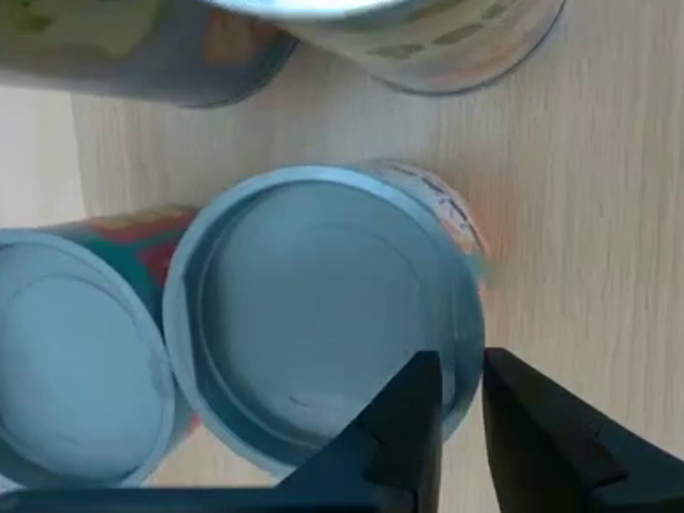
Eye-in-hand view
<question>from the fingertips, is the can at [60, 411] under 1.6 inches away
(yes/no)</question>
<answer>no</answer>
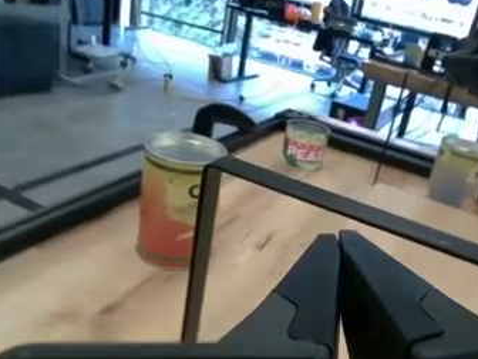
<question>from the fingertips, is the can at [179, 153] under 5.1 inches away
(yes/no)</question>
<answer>no</answer>
